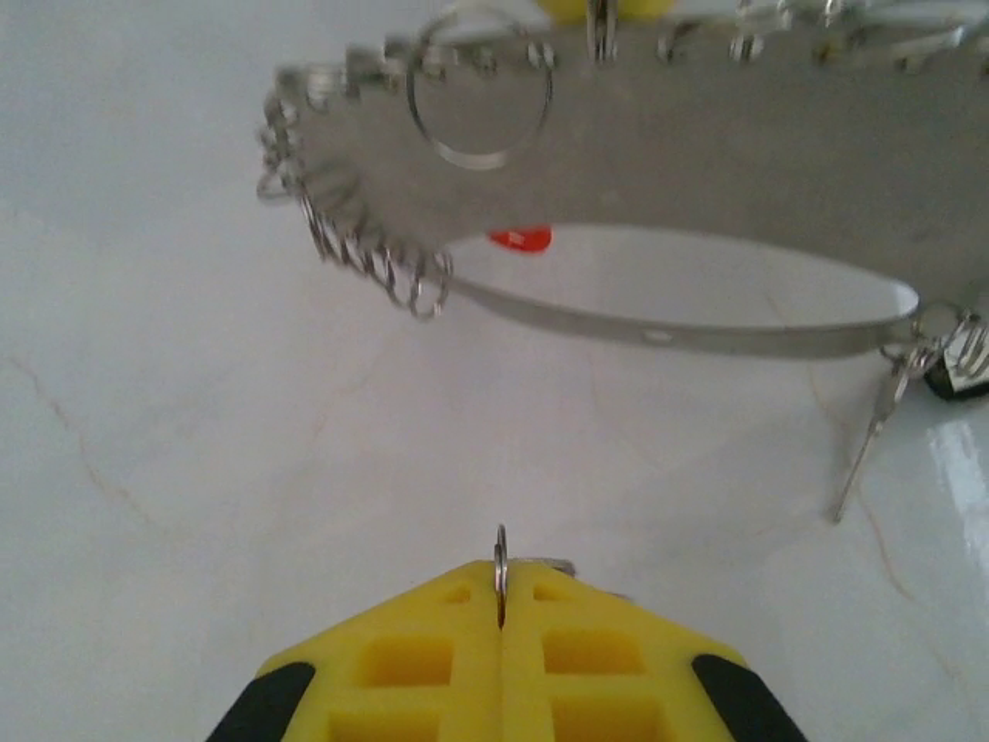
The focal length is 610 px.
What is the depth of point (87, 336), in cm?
29.1
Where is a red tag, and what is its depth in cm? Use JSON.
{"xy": [530, 246], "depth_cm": 23.0}
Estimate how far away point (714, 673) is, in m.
0.06
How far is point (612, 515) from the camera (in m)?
0.20
